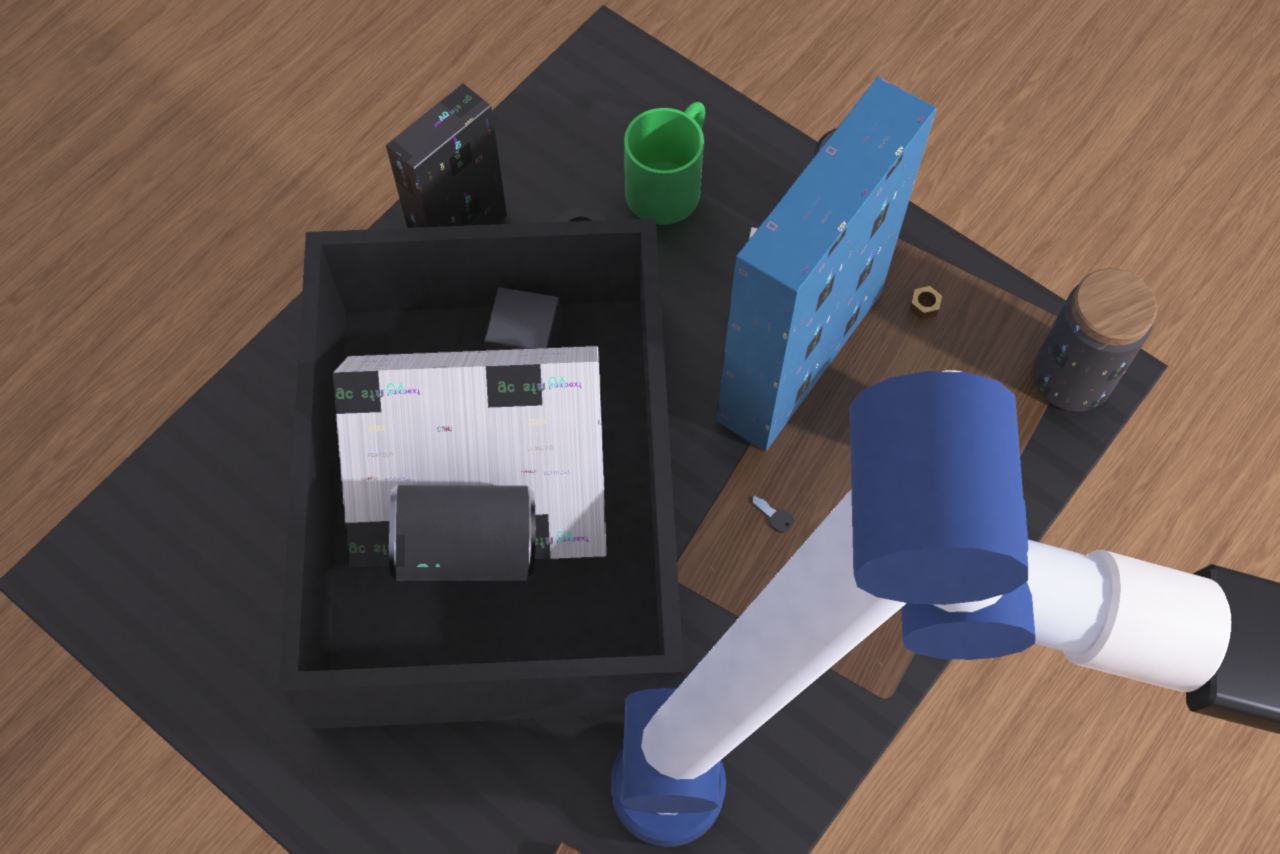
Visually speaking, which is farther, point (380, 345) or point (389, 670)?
point (380, 345)

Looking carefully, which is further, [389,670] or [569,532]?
[569,532]

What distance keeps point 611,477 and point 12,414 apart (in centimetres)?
134.5

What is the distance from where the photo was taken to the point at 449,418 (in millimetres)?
1152

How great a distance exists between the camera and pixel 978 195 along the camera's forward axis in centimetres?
240.7

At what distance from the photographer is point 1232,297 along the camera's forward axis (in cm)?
232.5

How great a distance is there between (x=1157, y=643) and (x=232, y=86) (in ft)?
6.934

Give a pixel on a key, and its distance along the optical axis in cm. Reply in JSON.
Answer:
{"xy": [775, 515], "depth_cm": 125.6}

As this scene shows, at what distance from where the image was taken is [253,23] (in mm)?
2557

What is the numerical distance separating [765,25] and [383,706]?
1755 mm

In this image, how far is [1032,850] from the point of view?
1958 millimetres

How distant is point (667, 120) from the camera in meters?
1.354

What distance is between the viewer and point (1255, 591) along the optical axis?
0.799 m

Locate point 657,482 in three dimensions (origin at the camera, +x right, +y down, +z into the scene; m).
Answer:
(0.014, 0.044, 1.144)

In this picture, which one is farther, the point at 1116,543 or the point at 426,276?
the point at 1116,543

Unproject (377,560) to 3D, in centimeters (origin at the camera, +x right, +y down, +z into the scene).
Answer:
(-21.3, 10.8, 117.6)

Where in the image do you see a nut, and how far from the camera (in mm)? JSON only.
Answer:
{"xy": [928, 295], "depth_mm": 1346}

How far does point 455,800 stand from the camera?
1156 millimetres

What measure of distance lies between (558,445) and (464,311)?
241 millimetres
